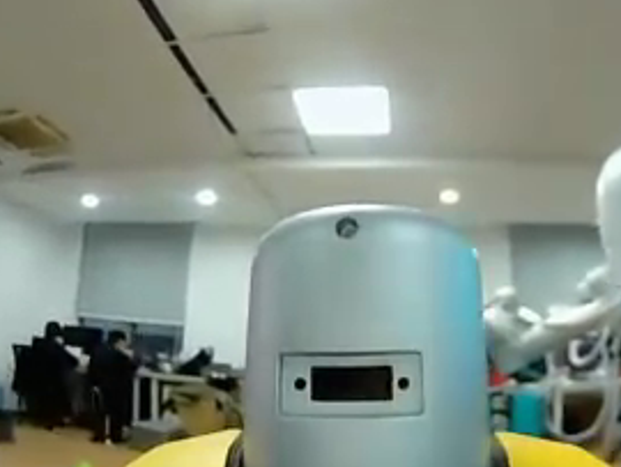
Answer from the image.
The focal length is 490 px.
Distance from point (152, 65) to point (316, 127)? In feet, please.
=> Straight line: 4.2 feet.
Looking at this photo, what's the depth of point (309, 88)? In feet, please.
=> Looks like 9.8 feet.
Out of point (488, 33) and point (60, 228), which is closer in?
=> Point (488, 33) is in front.
Work out how far point (546, 251) is from the camera's viewpoint. In feet, please.
=> Roughly 15.9 feet.
Point (60, 228) to point (488, 33), how far? In feet, please.
=> My estimate is 17.7 feet.
